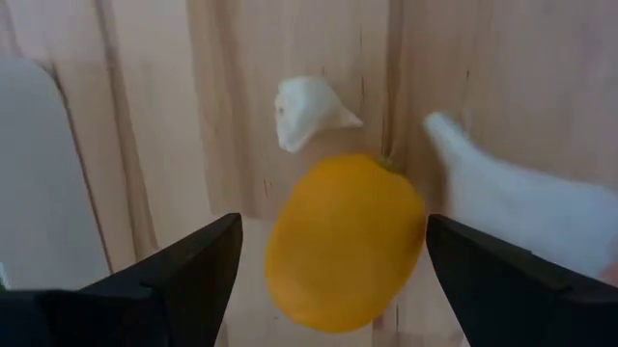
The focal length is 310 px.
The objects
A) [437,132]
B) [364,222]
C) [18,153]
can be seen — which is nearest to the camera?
[364,222]

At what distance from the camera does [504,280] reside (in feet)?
0.230

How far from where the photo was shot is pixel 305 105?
123mm

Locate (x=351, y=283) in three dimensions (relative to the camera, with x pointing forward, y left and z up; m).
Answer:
(0.110, -0.014, -0.038)

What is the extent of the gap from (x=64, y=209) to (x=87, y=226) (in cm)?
1.9

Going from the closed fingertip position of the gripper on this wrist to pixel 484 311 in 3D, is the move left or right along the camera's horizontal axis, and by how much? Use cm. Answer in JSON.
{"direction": "right", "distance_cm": 3.3}

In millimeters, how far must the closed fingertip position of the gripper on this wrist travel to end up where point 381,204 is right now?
18

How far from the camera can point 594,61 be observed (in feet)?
0.381

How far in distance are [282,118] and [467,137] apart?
0.080 metres

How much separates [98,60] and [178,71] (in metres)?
0.049

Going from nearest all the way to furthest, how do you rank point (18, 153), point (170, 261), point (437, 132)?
point (170, 261) → point (437, 132) → point (18, 153)

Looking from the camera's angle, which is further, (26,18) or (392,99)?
(26,18)

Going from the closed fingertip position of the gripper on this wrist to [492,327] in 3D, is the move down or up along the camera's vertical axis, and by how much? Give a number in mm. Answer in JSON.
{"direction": "down", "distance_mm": 17}

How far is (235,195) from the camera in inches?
6.65

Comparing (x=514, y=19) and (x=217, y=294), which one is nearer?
(x=217, y=294)

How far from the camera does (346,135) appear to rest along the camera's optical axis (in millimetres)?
146

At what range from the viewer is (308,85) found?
0.127 m

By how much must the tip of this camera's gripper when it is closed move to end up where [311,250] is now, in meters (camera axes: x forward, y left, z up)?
(0.002, 0.010, -0.007)

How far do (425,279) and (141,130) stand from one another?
0.170 m

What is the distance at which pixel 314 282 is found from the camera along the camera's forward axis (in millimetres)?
111

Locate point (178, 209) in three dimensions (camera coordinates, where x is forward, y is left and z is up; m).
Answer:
(0.181, 0.077, -0.019)

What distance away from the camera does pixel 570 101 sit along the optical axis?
0.399 feet

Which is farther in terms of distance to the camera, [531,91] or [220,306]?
[531,91]

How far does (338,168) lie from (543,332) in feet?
0.250

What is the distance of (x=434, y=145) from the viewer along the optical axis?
0.451ft

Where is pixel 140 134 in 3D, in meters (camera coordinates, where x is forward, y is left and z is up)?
(0.173, 0.095, 0.023)

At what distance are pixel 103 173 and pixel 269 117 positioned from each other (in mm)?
113
